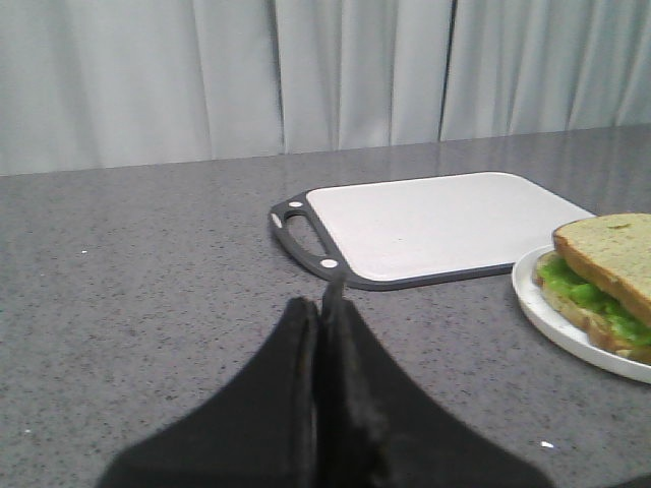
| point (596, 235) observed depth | 405mm. |
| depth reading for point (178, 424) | 66mm. |
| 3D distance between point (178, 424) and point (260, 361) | 24mm. |
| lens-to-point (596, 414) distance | 309mm. |
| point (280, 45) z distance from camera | 730mm. |
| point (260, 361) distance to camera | 89mm. |
